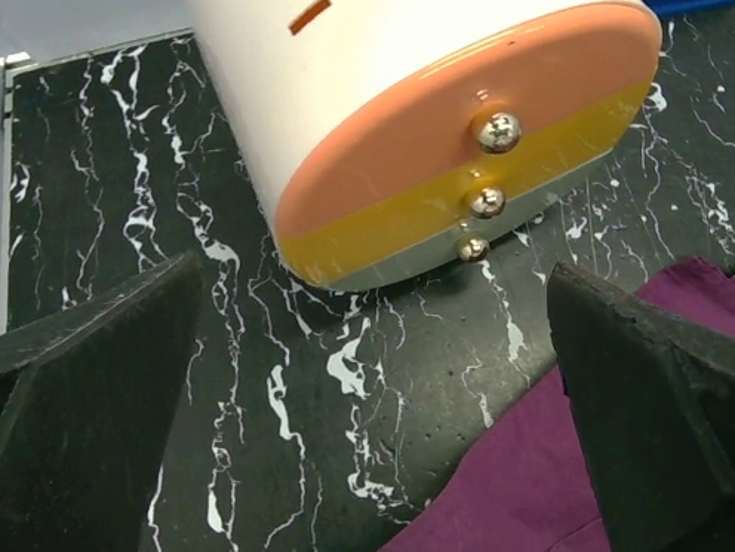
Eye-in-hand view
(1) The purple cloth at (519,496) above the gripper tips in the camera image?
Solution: no
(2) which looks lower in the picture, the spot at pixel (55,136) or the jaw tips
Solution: the jaw tips
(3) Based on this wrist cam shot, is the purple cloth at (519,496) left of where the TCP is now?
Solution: no
